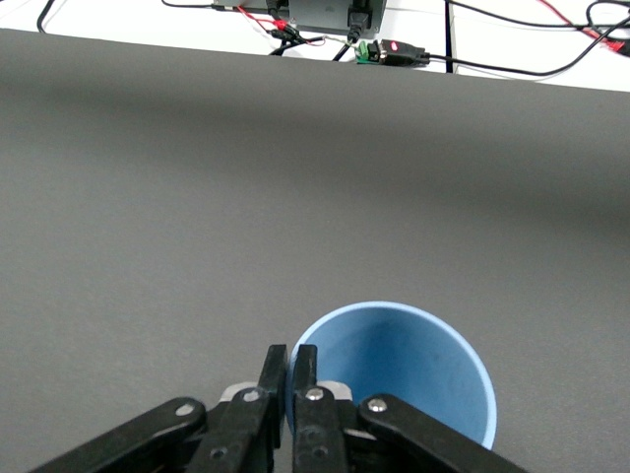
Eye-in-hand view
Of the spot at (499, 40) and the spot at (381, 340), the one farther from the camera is the spot at (499, 40).
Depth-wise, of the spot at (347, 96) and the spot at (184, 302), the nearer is the spot at (184, 302).
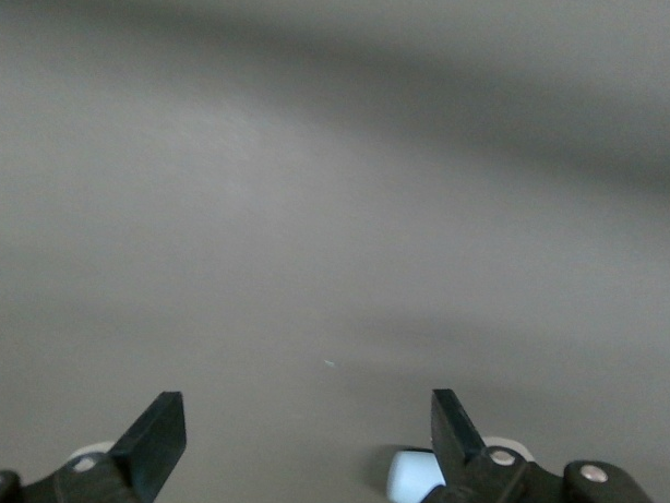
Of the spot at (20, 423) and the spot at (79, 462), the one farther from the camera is the spot at (20, 423).
